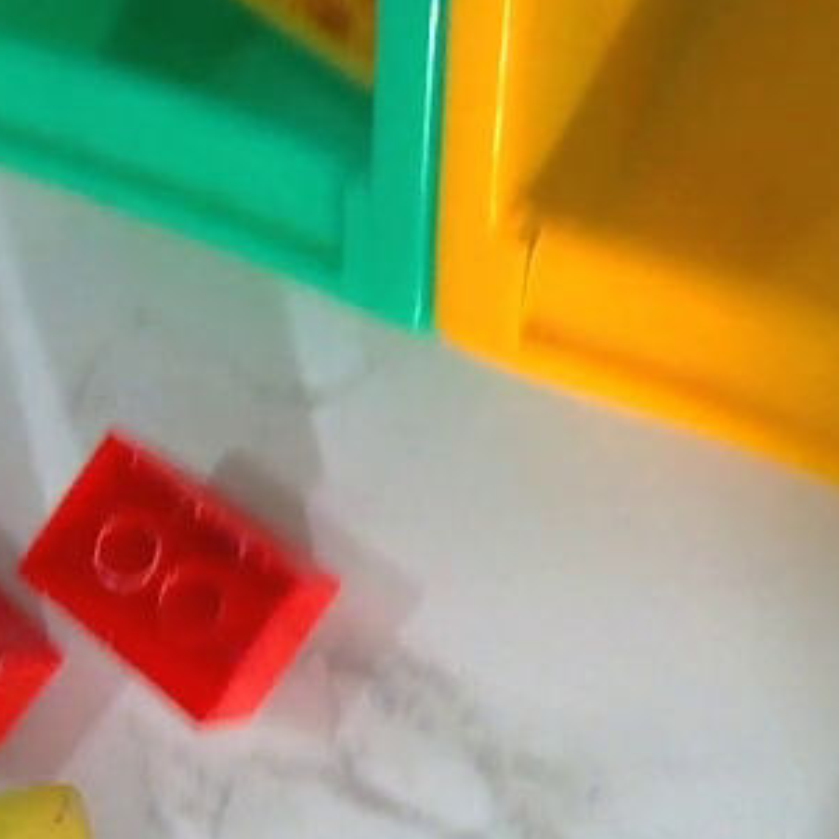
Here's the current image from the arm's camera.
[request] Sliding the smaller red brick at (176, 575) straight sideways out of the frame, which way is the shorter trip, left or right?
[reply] left
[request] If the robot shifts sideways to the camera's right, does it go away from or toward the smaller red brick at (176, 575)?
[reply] away from
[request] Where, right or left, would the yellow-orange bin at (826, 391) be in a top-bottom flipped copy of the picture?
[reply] right
